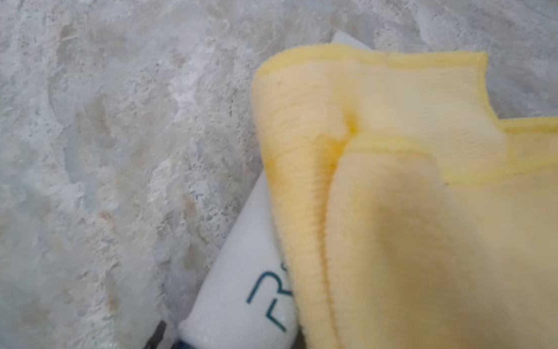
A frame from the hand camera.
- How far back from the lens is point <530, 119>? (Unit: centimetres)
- 17.7 cm
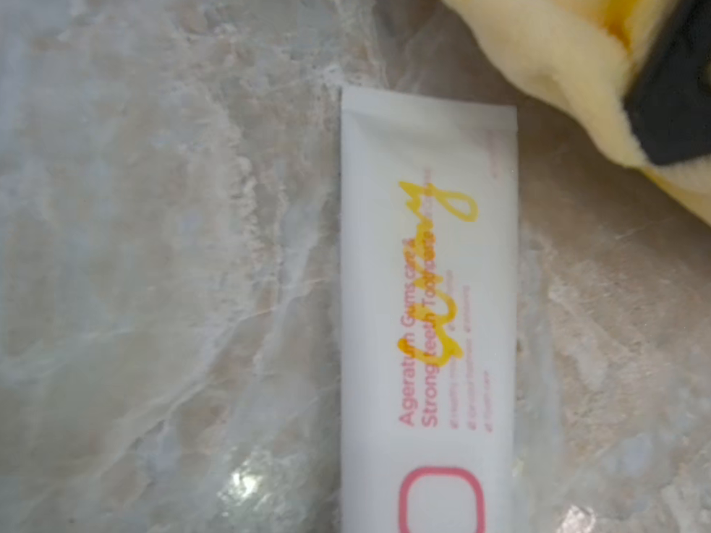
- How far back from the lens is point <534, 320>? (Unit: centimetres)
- 12.2 cm
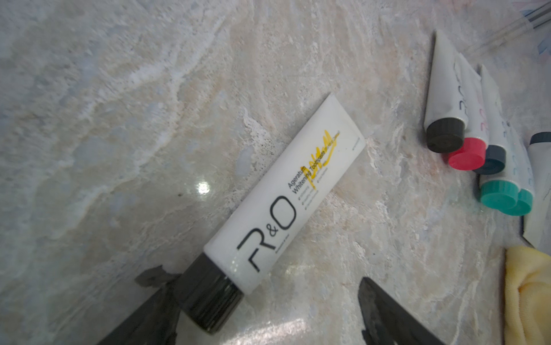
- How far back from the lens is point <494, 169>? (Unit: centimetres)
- 21.3 cm
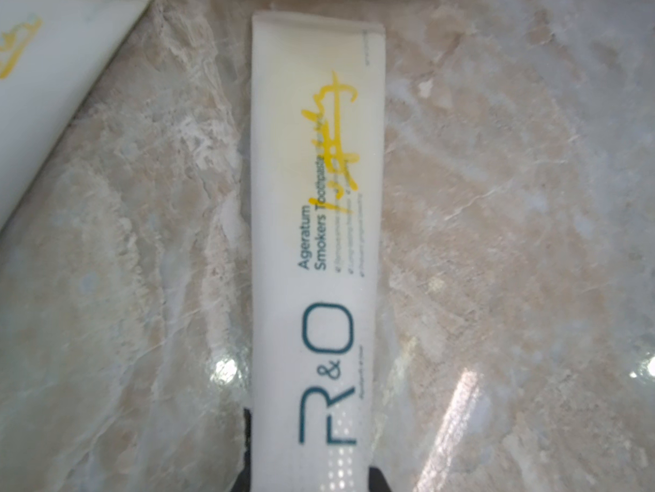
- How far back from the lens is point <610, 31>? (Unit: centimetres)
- 16.0 cm
